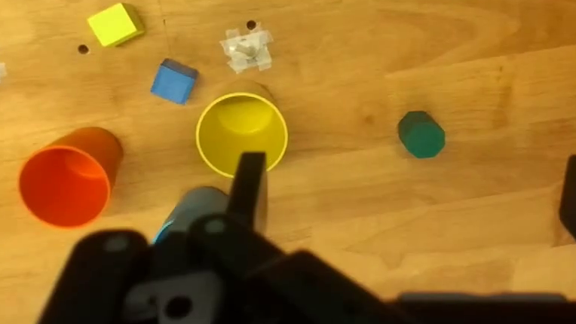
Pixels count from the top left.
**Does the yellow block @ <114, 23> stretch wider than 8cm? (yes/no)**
No

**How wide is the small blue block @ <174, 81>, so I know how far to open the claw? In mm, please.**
Around 34mm

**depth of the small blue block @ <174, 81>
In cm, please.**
Around 50.9cm

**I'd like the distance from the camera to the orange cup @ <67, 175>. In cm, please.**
Around 54.0cm

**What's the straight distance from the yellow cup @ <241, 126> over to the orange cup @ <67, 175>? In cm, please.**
Around 17.5cm

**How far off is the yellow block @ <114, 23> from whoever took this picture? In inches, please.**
Around 19.3in

